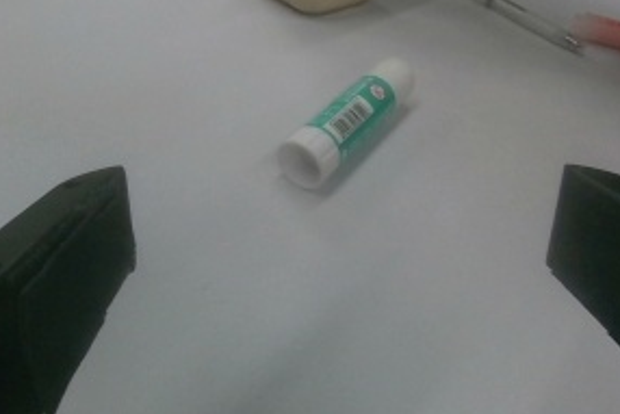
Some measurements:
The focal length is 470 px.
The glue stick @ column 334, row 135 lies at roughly 20.9 cm from the camera.
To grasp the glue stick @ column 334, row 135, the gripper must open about 2.4 cm.
